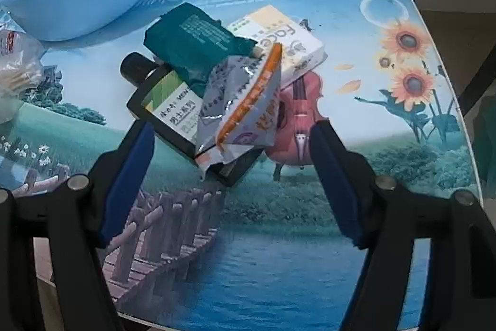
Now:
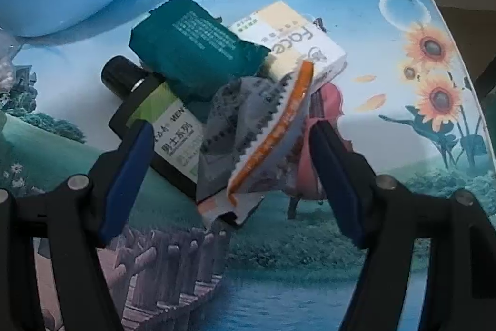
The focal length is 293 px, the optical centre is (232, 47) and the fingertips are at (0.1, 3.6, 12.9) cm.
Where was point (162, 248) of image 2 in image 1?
[168, 206]
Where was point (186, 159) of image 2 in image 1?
[188, 128]
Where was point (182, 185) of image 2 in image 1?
[185, 148]
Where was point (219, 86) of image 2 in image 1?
[213, 67]
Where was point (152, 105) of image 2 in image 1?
[162, 88]
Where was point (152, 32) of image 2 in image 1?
[162, 32]
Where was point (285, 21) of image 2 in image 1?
[272, 21]
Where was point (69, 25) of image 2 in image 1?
[89, 31]
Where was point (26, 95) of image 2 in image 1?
[53, 90]
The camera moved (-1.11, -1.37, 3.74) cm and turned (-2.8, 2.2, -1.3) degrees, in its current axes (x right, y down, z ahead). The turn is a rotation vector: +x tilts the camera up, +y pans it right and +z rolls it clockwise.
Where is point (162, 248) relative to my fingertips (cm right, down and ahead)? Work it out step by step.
Match in image 1: (168, 206)
Lens distortion: too large to triangulate
Depth by eye: about 11.7 cm
Right of the camera: about -3.4 cm
Down from the camera: about 10.0 cm
From the fingertips = (right, down, depth) - fingertips = (-3.4, 10.0, 11.7) - (0.1, 3.6, 12.9) = (-3.5, 6.4, -1.2) cm
Between the fingers? no
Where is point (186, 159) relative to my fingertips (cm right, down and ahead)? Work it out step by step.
Match in image 1: (188, 128)
Lens distortion: small
With the camera's turn undone = (188, 128) rotated by (2.8, -2.2, 1.3) degrees = (175, 112)
Shift in y = 112 - 159 = -47 px
Pixels from centre = 112 - 47 = 65 px
Depth = (focal length * move down - pixels from centre * move ahead) / shift = (293 * (-1.37) - 65 * 3.74) / (-47) = (-401.41 - 243.1) / (-47) = -644.51 / (-47) = 13.7 cm
Right of the camera: about -2.3 cm
Down from the camera: about 5.6 cm
From the fingertips = (right, down, depth) - fingertips = (-2.3, 5.6, 13.7) - (0.1, 3.6, 12.9) = (-2.4, 2.0, 0.8) cm
Between the fingers? no
